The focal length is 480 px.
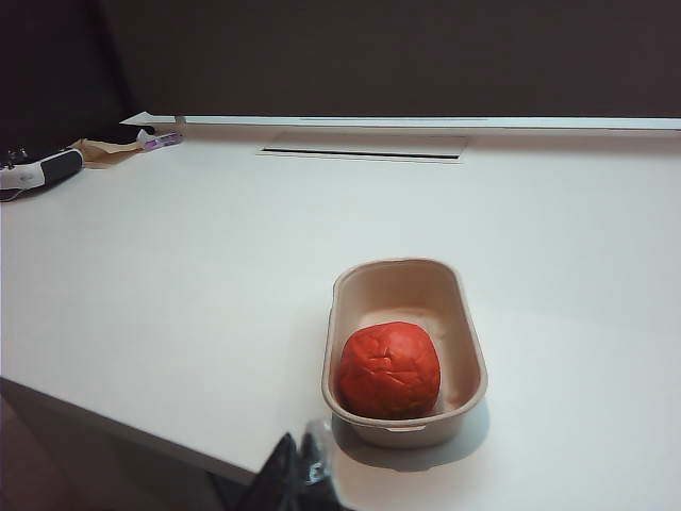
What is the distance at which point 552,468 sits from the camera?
1.043 feet

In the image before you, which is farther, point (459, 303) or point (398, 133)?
point (398, 133)

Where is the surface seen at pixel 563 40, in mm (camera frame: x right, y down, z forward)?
(320, -314, 718)

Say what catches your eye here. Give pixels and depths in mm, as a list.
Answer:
- paper lunchbox (464, 351): 375 mm
- orange (388, 369): 319 mm

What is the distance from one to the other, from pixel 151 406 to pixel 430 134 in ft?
2.123

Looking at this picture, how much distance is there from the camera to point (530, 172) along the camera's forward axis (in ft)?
2.242

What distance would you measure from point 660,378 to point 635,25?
536 millimetres

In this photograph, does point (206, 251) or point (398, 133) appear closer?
point (206, 251)

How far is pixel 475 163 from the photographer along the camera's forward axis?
28.97 inches

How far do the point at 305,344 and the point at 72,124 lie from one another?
0.924 m

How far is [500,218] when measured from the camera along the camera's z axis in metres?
0.591

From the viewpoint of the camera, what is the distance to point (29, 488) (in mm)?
1160

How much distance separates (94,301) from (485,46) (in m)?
0.667

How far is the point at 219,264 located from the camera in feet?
1.933

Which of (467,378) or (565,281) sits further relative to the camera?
(565,281)

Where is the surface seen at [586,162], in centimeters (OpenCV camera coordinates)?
(33.9, -12.9, 68.6)

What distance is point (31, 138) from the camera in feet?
3.282

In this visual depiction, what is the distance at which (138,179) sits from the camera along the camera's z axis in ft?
2.865
